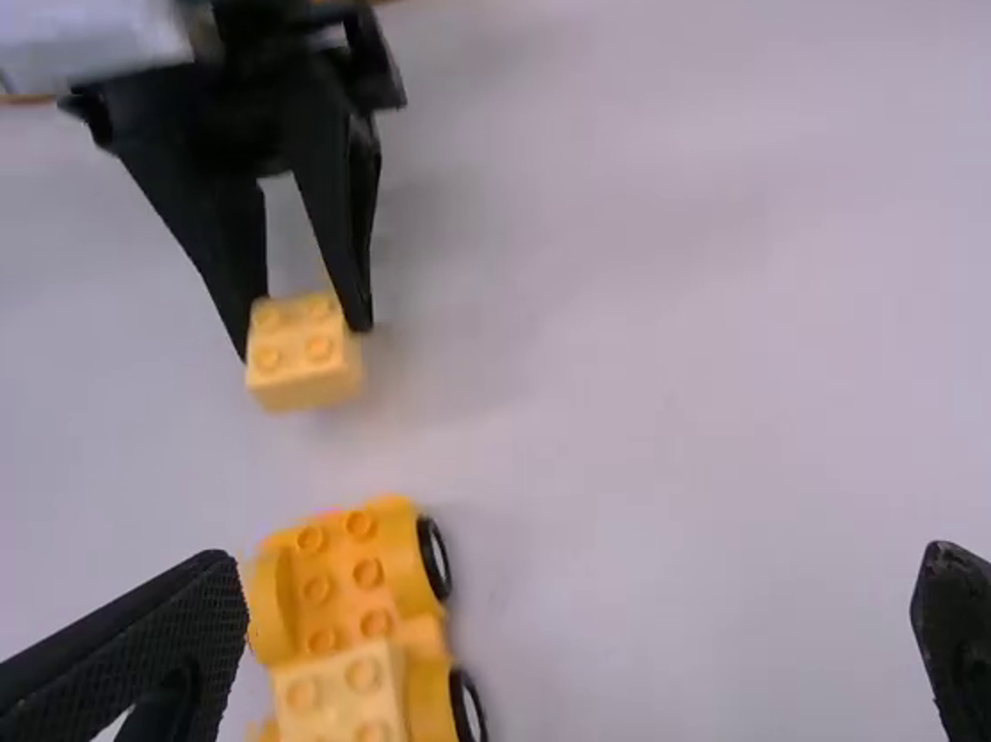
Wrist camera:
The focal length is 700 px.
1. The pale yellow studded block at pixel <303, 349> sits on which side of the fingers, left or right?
left
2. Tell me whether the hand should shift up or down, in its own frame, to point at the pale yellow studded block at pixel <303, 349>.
Down.
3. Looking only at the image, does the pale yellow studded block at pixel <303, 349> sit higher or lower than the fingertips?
Higher.
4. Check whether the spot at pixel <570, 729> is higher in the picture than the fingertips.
No.
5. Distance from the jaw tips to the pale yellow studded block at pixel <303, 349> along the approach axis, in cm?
Roughly 12.8 cm.
